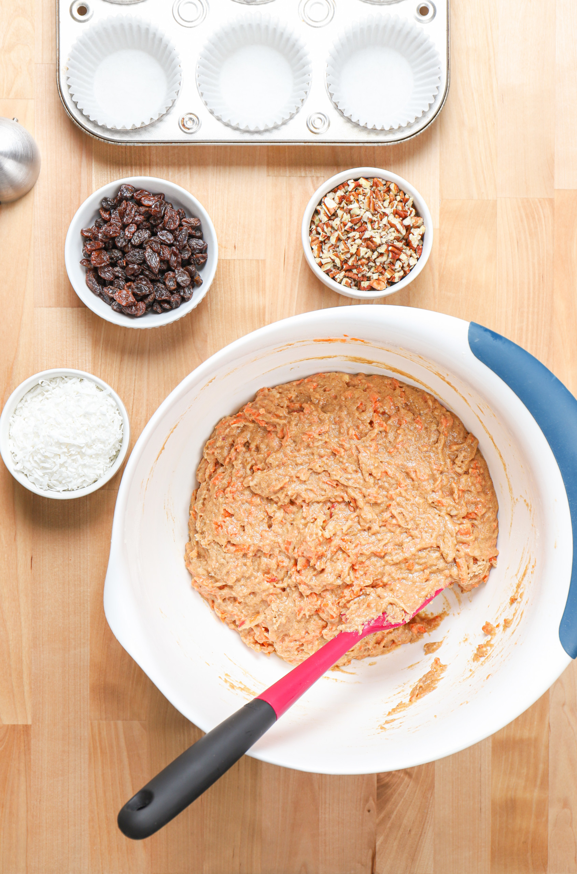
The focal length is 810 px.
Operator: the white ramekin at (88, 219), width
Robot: 96 millimeters
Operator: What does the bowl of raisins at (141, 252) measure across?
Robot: 95 millimeters
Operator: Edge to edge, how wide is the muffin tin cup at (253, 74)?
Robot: 74 millimeters
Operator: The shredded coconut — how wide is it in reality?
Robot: 73 millimeters
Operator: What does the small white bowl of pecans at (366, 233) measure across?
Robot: 82 millimeters
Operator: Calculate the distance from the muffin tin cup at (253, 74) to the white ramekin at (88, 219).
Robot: 147 millimeters
